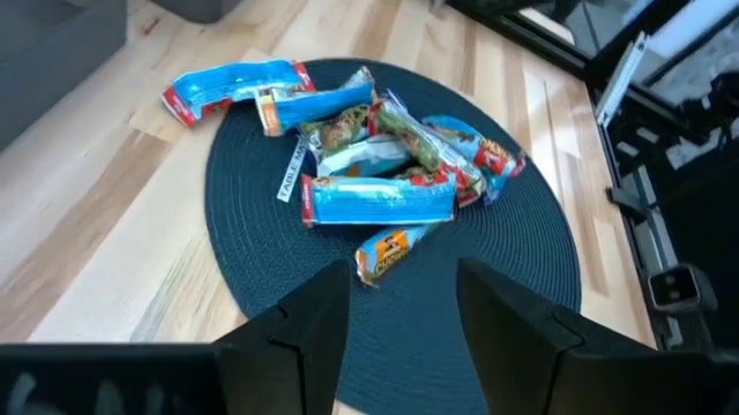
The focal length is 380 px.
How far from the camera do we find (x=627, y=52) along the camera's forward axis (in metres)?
0.601

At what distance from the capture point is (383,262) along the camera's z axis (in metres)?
0.273

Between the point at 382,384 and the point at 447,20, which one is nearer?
the point at 382,384

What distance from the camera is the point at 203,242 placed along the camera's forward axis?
9.96 inches

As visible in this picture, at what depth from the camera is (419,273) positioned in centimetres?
30.7

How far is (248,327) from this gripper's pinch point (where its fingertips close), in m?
0.055

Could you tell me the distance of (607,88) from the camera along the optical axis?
24.27 inches

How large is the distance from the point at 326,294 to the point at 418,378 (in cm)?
21.1

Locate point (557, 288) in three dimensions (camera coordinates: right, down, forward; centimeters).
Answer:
(18.0, 7.5, 36.2)

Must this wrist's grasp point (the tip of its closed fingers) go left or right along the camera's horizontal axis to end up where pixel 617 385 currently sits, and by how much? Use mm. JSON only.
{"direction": "right", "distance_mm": 21}

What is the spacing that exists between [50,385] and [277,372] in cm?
2.3

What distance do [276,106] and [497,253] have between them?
24.0 cm

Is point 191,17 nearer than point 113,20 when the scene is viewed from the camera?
No

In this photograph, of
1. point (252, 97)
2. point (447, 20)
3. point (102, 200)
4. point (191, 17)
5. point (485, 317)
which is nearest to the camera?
point (485, 317)

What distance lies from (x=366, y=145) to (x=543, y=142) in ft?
0.990

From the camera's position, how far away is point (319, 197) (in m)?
0.272

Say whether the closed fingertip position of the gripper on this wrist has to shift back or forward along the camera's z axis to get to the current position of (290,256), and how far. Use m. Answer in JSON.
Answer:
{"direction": "forward", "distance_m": 0.162}

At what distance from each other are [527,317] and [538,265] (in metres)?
0.331

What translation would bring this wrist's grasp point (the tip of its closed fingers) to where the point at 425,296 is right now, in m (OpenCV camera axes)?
(0.032, 0.049, 0.188)

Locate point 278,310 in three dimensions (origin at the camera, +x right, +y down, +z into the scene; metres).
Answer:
(-0.018, 0.019, 0.072)

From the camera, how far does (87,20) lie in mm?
256

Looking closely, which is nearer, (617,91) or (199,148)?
(199,148)

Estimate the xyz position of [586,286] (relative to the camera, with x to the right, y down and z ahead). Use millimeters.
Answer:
(221, 77, 383)

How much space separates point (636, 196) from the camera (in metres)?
0.512

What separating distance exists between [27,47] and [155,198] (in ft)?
0.362

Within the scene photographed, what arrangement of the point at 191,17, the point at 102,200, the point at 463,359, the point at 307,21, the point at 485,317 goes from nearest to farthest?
the point at 485,317 < the point at 102,200 < the point at 463,359 < the point at 191,17 < the point at 307,21

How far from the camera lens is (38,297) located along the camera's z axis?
0.202m
